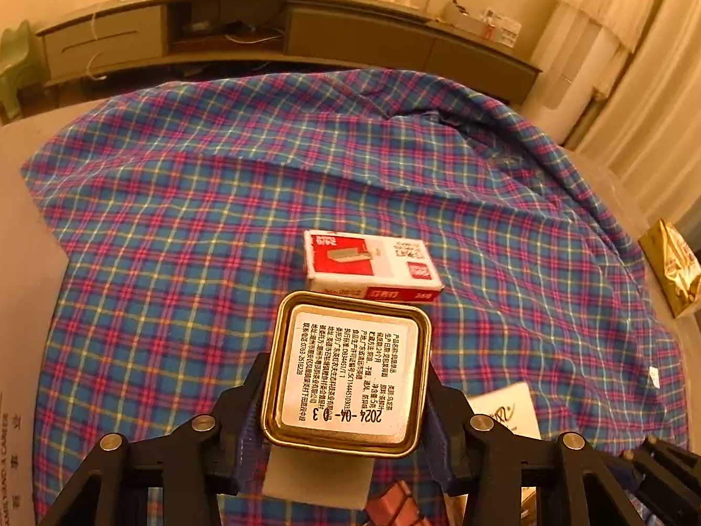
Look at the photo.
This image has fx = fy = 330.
Input: How should the square gold tin located at column 347, row 375 be displaced, using the camera's left/right, up/down and forward/back directions, so that it sits where the blue plaid cloth located at column 239, row 201 is? Answer in centimeters.
Output: 6.8 centimeters to the left, 7.7 centimeters up, 11.7 centimeters forward
Input: Quick one: the square gold tin located at column 347, row 375 wider than 2 centimeters? Answer yes or no.
Output: yes
Input: As the camera sees it, how much left or right, up or down, and forward or back does the square gold tin located at column 347, row 375 need to travel to get to the white charger located at column 316, row 480? Answer in centimeters.
Output: 1.1 centimeters to the left, 5.0 centimeters down, 1.8 centimeters forward
Input: If the square gold tin located at column 347, row 375 were slid to the pink binder clip, which way would it move in the image, down or up?
Output: down
Input: Is the pink binder clip supposed to come closer to the camera or go farther from the camera to get to the blue plaid cloth located at column 239, row 201?
Output: farther
Input: Is the blue plaid cloth located at column 239, row 201 on the right-hand or left-hand side of the pink binder clip in this picture?
Output: left
